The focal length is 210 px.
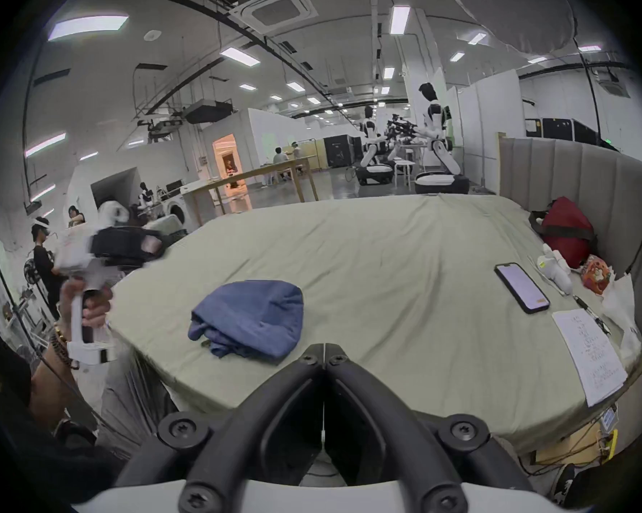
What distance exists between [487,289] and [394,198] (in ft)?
2.649

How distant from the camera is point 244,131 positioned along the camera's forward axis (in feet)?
20.120

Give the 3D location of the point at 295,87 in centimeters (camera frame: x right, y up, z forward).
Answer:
(-96.0, 610.9, 573.6)

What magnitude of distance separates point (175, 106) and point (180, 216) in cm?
613.3

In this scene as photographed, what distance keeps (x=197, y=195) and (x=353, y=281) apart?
2926 mm

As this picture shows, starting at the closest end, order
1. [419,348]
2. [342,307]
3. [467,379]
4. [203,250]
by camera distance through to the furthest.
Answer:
[467,379]
[419,348]
[342,307]
[203,250]

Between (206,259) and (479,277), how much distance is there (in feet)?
2.937

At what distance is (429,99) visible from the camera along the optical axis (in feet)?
5.784

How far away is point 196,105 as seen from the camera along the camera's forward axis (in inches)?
178.84

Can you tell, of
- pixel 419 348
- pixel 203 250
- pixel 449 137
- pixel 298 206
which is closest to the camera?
pixel 419 348

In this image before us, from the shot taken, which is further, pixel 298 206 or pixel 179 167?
pixel 179 167

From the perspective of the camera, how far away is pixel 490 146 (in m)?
2.011

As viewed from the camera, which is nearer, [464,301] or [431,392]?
[431,392]

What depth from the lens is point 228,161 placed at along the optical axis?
6946mm

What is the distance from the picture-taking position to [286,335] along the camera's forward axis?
0.313 m

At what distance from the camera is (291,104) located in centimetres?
688.3

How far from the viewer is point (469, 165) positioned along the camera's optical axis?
111.92 inches

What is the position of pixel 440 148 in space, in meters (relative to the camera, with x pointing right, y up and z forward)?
(1.447, 1.333, 2.002)

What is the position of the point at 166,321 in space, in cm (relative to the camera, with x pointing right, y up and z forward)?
(-39.9, -16.7, 41.5)

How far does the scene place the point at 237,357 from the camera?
309 millimetres

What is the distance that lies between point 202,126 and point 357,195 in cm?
744.3

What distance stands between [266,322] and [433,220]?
2.193ft
